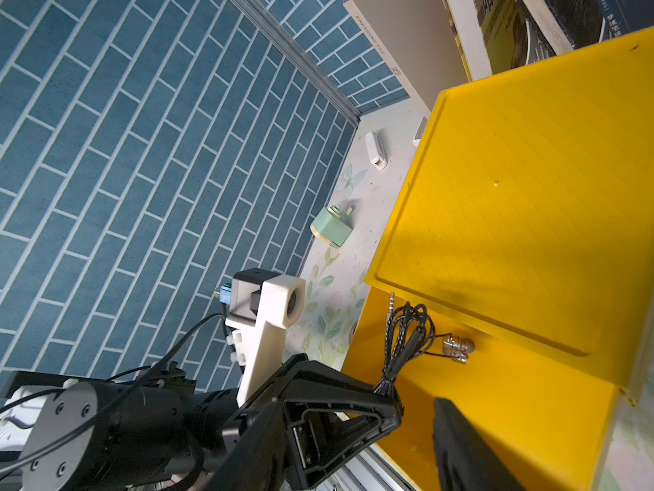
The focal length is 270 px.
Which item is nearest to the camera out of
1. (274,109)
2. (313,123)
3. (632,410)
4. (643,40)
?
(643,40)

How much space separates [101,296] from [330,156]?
65.5 centimetres

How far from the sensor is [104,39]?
0.575 meters

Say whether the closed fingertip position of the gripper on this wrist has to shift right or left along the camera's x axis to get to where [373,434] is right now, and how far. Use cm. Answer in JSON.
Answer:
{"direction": "right", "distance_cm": 2.3}

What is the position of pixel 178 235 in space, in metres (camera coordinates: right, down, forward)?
(-0.339, -0.020, 0.675)

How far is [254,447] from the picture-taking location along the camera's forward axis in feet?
0.239

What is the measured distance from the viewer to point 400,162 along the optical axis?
2.105 ft

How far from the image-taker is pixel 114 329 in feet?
2.038

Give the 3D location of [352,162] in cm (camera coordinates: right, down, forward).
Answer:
(7.7, -22.0, 79.5)

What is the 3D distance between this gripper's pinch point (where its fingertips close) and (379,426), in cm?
10.4

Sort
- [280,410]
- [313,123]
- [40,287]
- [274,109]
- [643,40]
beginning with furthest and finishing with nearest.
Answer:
[313,123]
[274,109]
[40,287]
[643,40]
[280,410]

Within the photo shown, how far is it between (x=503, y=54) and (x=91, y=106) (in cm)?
72.0

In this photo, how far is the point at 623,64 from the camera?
0.164 m

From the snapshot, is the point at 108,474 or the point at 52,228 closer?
the point at 108,474

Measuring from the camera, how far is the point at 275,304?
0.569 ft

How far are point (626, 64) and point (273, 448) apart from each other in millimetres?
276

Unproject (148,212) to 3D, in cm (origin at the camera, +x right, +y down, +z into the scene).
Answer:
(-38.3, -6.6, 63.8)

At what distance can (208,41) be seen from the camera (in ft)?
2.205

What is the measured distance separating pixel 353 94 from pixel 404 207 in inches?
27.70

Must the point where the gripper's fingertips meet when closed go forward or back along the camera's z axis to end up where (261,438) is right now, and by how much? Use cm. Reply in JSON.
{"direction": "back", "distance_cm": 1.7}

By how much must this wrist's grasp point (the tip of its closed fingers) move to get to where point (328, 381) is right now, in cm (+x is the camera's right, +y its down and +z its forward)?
(-0.8, 3.3, 9.4)

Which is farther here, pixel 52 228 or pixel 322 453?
pixel 52 228

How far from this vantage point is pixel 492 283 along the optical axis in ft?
0.576

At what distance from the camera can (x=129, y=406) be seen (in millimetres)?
172

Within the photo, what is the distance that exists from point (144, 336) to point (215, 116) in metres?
0.500

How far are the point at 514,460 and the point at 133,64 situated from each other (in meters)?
0.823
